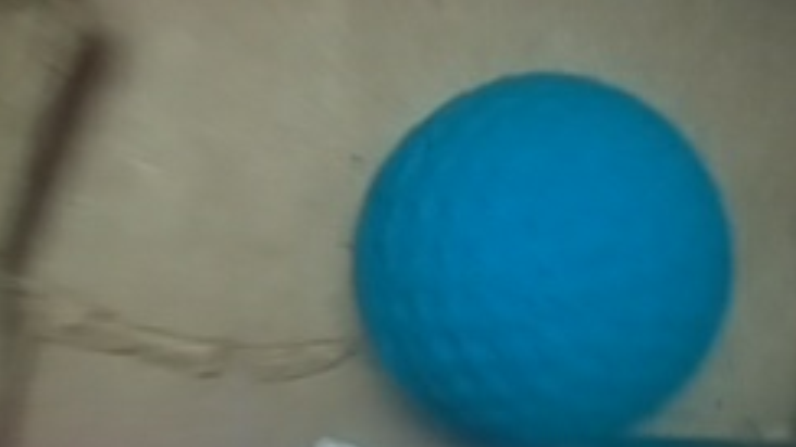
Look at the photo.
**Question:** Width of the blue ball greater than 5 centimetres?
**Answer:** no

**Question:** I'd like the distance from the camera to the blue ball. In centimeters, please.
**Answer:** around 10.2 centimetres

